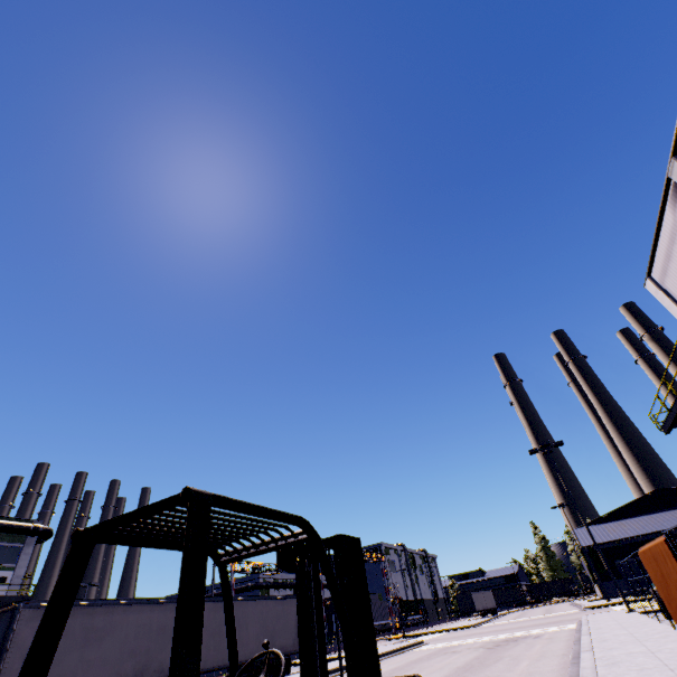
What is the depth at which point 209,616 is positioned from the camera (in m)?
17.1

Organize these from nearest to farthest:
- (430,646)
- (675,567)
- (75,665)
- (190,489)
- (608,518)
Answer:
(190,489) → (675,567) → (75,665) → (430,646) → (608,518)

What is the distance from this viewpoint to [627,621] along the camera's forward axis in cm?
1576

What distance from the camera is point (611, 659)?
8291 mm

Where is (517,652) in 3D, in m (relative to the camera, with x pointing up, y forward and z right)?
(-12.77, 14.28, 7.24)

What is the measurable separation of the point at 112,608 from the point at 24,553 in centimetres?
3389

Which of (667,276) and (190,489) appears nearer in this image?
(190,489)

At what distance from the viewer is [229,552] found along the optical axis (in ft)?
8.13

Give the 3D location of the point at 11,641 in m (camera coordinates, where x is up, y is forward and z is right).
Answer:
(-9.73, 11.24, -10.46)

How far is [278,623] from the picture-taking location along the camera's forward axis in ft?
66.6

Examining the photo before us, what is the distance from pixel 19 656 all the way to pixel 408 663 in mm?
15840

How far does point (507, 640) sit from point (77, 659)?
67.7 ft

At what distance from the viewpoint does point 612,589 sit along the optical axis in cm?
4447

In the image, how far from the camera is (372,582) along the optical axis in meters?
77.1

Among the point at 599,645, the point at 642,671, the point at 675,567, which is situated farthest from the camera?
the point at 599,645

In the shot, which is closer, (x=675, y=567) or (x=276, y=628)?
(x=675, y=567)

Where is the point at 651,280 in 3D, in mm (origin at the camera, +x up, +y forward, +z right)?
(3290, 20677, 17972)

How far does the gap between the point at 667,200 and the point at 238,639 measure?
97.8 feet

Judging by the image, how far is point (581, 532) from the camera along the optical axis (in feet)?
156

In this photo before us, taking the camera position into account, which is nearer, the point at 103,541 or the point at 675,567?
the point at 103,541

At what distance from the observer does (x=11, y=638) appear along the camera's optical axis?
11263 mm

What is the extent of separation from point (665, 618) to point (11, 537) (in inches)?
2058

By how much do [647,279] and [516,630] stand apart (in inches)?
997
